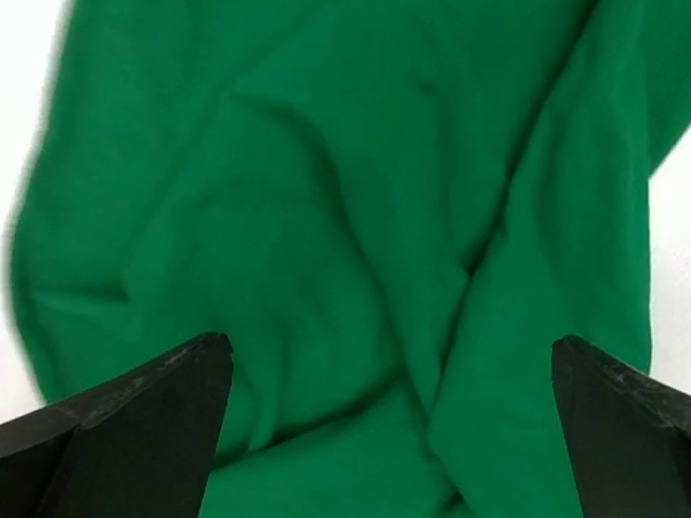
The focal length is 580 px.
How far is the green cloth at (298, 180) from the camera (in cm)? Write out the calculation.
Real size ~ 23.9 cm
Endpoints: (49, 114), (647, 274)
Size in pixels = sqrt((647 - 49)**2 + (274 - 114)**2) = 619 px
Depth = focal length * real size / size in pixels = 580 * 23.9 / 619 = 22.4 cm
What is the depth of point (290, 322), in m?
0.24
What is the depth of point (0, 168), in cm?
21.5
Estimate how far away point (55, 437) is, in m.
0.08
